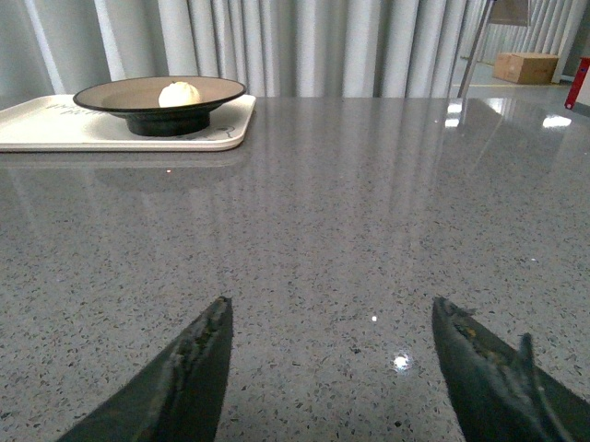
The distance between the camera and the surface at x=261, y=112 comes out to 24.1 in.
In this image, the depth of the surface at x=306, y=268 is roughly 9.5 in.
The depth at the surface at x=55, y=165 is 16.0 in.
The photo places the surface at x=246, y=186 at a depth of 14.0 in.
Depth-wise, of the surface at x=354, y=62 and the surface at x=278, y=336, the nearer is the surface at x=278, y=336.
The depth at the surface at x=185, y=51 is 26.3 in.
